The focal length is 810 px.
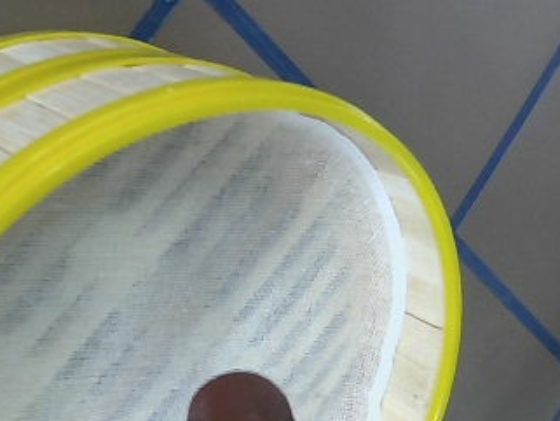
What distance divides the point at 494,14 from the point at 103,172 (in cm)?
30.4

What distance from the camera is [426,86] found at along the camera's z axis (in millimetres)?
447

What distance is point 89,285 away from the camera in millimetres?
245

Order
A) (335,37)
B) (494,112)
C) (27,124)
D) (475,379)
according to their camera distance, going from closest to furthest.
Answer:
(27,124)
(335,37)
(494,112)
(475,379)

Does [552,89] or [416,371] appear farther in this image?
[552,89]

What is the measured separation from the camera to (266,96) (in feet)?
0.74

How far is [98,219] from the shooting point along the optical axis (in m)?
0.24

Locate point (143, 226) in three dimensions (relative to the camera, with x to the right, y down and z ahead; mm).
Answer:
(-43, 5, 251)

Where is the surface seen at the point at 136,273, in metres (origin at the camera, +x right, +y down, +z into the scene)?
(-0.046, 0.020, 0.255)

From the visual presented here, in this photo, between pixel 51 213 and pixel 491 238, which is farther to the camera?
pixel 491 238

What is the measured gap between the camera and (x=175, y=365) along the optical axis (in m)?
0.28

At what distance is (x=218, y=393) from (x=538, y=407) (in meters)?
0.52

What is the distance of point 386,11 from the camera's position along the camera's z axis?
1.353 ft

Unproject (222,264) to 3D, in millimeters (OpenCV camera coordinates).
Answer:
(-20, 19, 277)

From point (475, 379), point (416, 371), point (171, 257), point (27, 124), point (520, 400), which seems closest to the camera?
point (27, 124)

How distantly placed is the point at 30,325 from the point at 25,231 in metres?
0.03

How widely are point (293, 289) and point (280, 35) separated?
13.2cm

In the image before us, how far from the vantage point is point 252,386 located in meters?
0.16

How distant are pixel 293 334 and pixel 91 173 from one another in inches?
4.53

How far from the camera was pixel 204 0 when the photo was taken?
13.55 inches

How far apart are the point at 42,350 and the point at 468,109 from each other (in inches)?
12.27

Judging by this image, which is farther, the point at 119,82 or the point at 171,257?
the point at 171,257

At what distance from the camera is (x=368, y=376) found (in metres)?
0.33
